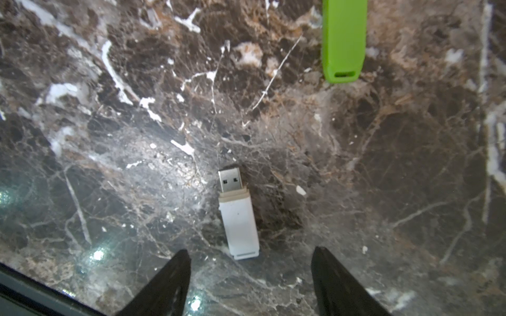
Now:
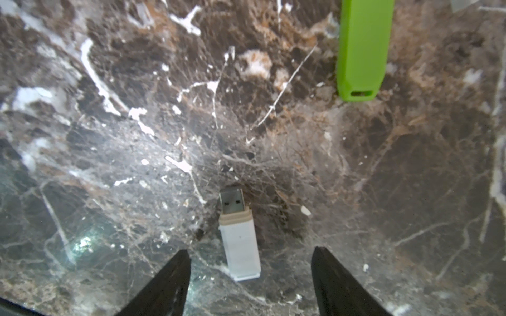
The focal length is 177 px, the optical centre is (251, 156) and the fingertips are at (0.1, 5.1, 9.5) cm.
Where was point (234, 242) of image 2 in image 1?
[233, 219]
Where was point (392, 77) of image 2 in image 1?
[375, 60]
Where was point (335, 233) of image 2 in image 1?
[331, 213]
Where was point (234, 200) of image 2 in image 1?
[232, 178]
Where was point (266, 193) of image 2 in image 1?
[262, 173]
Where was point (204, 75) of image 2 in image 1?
[204, 67]
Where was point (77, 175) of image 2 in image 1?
[95, 159]
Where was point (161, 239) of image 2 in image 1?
[167, 219]
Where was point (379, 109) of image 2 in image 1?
[364, 90]
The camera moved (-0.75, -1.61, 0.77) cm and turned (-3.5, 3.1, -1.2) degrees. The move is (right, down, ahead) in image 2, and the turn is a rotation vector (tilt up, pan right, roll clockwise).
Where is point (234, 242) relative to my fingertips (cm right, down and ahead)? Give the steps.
Same point in image 1: (233, 219)
Lens distortion: small
Corrected for the turn = (233, 219) rotated by (3.5, -3.1, 1.2) degrees = (223, 207)
Shift in y = 207 − 242 = -35 px
Pixels from centre = 207 − 156 = 51 px
Depth = (focal length × move down − pixels from centre × move ahead) / shift = (177 × (-1.61) − 51 × 0.77) / (-35) = (-284.97 − 39.27) / (-35) = -324.24 / (-35) = 9.3 cm
Right of the camera ≈ -0.9 cm
Down from the camera ≈ 4.2 cm
From the fingertips = (right, down, depth) − fingertips = (-0.9, 4.2, 9.3) − (0.1, 5.1, 9.5) = (-1.0, -0.9, -0.2) cm
If I closed now, would that point be between the fingertips? yes
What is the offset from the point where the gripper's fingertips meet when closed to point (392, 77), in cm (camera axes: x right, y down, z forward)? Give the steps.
Same point in image 1: (375, 60)
Lens distortion: small
Corrected for the turn = (375, 60) rotated by (3.5, -3.1, 1.2) degrees = (367, 52)
Shift in x = 367 − 392 = -25 px
Pixels from centre = 367 − 251 = 116 px
Depth = (focal length × move right − pixels from centre × move ahead) / shift = (177 × (-0.75) − 116 × 0.77) / (-25) = (-132.75 − 89.32) / (-25) = -222.07 / (-25) = 8.9 cm
Right of the camera ≈ 7.1 cm
Down from the camera ≈ -3.7 cm
From the fingertips = (right, down, depth) − fingertips = (7.1, -3.7, 8.9) − (0.1, 5.1, 9.5) = (7.0, -8.8, -0.6) cm
If I closed now, would that point be between the fingertips? no
